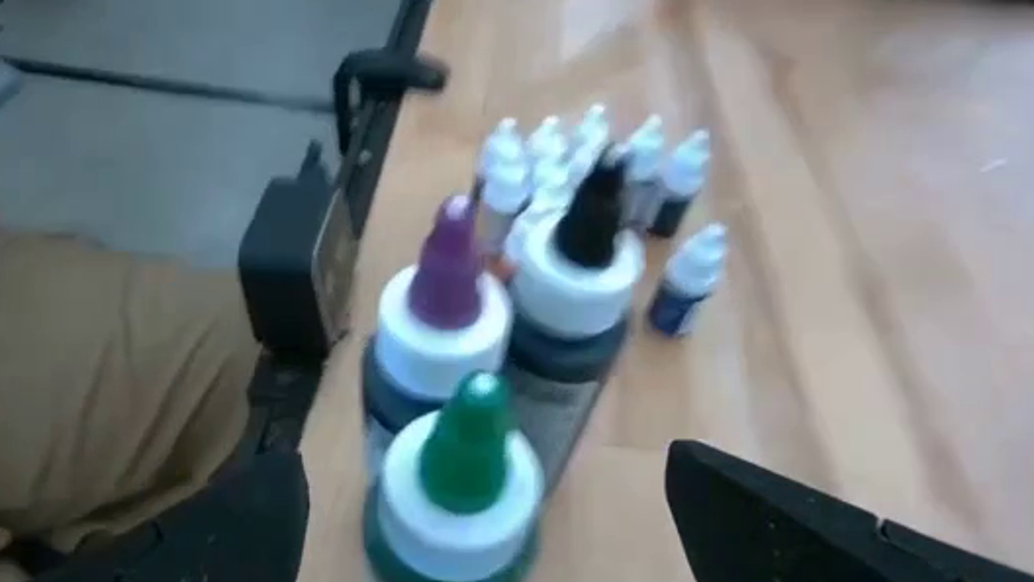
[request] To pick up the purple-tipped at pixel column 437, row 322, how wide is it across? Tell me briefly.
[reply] roughly 0.4 inches
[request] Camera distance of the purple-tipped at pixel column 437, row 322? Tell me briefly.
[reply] Looks like 4.8 inches.
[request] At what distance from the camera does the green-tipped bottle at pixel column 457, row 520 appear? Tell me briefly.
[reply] Approximately 4.0 inches.
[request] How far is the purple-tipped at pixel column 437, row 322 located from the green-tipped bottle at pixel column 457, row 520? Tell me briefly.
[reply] Roughly 1.5 inches in a straight line.
